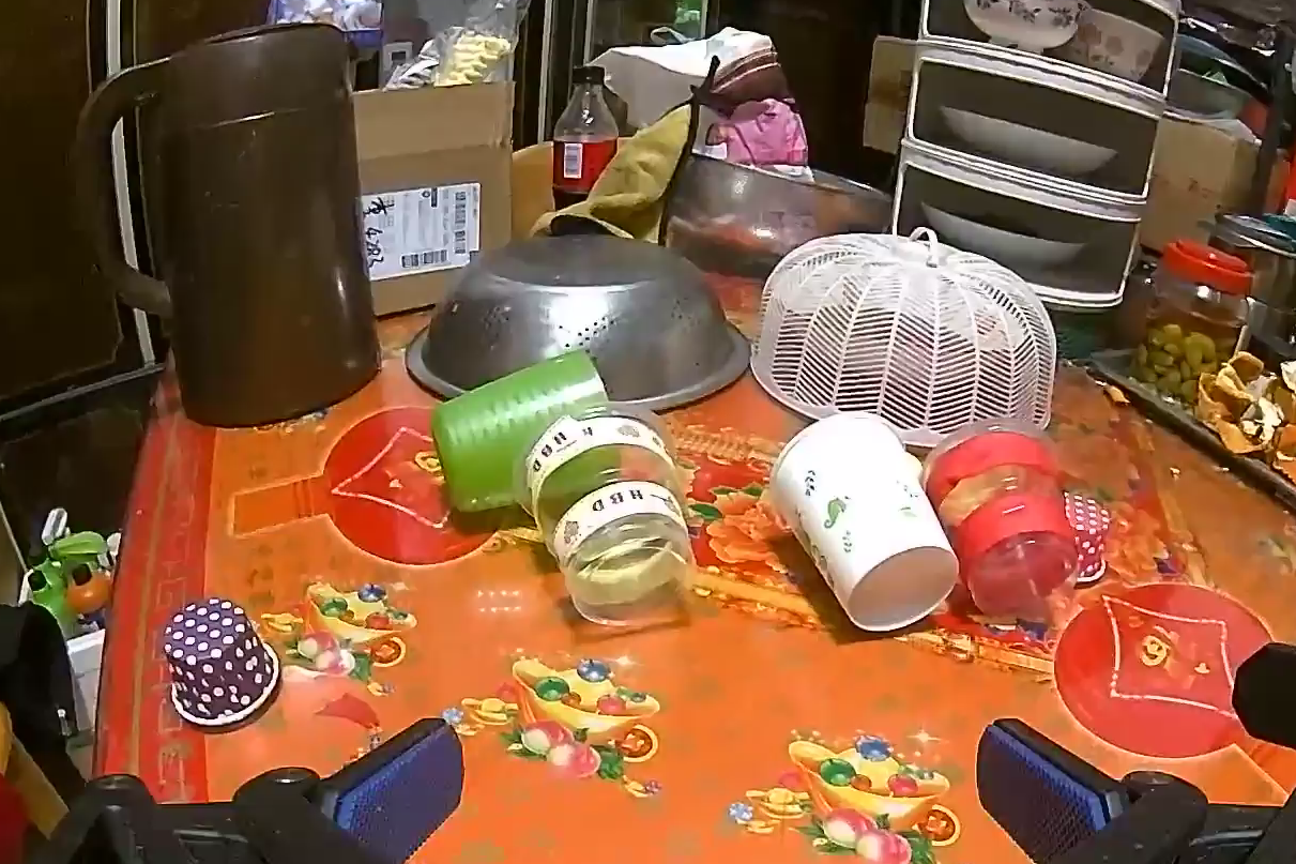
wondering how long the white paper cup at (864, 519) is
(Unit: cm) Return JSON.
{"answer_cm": 10.1}
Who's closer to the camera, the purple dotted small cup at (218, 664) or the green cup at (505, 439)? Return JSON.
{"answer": "purple dotted small cup"}
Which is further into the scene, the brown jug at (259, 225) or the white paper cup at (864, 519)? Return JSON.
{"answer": "brown jug"}
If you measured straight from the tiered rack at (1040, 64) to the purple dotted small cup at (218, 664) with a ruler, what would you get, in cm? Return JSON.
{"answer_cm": 66.5}
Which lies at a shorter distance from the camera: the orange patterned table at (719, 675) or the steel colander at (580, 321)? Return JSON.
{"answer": "orange patterned table"}
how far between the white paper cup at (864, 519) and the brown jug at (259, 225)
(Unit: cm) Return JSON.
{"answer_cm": 40.1}
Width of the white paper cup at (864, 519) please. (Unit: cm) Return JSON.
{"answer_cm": 5.7}
